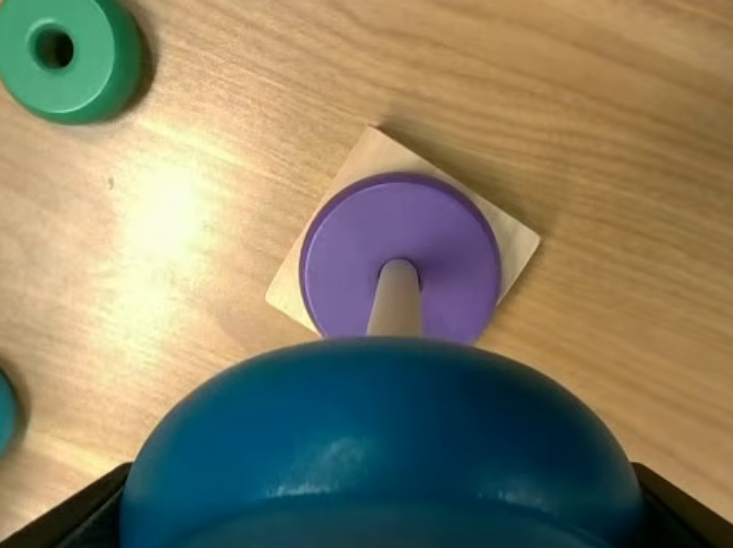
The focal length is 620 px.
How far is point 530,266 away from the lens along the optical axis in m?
0.266

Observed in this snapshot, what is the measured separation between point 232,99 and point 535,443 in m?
0.230

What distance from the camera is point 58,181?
0.274 m

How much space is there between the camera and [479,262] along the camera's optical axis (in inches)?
8.96

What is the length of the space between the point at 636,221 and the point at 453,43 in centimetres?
10.7

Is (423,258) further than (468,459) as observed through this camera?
Yes

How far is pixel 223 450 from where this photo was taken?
0.064m

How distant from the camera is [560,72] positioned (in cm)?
24.9

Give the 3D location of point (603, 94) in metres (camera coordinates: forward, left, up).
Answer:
(0.249, -0.097, 0.074)

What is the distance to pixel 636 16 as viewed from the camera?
24.2cm

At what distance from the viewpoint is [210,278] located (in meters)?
0.278

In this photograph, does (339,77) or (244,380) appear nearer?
(244,380)

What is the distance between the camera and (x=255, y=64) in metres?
0.258

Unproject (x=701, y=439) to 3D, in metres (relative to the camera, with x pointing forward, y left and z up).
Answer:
(0.276, -0.153, -0.076)

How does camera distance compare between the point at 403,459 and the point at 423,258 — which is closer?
the point at 403,459

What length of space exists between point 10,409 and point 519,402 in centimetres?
29.3

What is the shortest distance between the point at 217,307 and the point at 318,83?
0.108 metres

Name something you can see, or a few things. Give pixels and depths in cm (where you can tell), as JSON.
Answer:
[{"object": "peg", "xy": [396, 299], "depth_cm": 17.9}, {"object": "dark blue ring", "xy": [379, 445]}]
